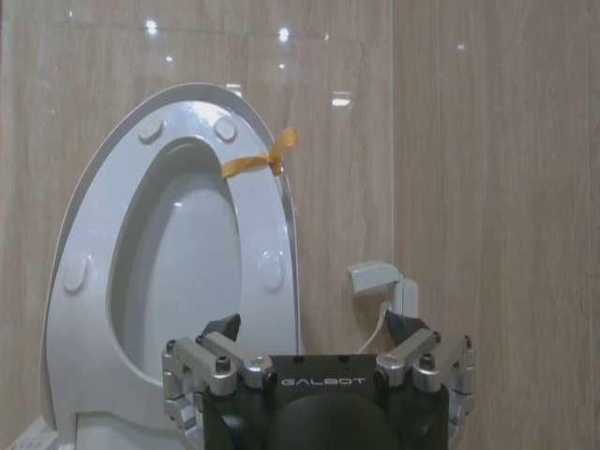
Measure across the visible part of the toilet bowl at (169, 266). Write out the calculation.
Actual size ≈ 37.0 cm
Opposite edges: (53, 267), (295, 265)
Size in pixels = √((295 − 53)² + (267 − 265)²) = 242 px
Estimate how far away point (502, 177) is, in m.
0.462
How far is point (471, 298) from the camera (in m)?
0.541
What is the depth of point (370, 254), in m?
0.806
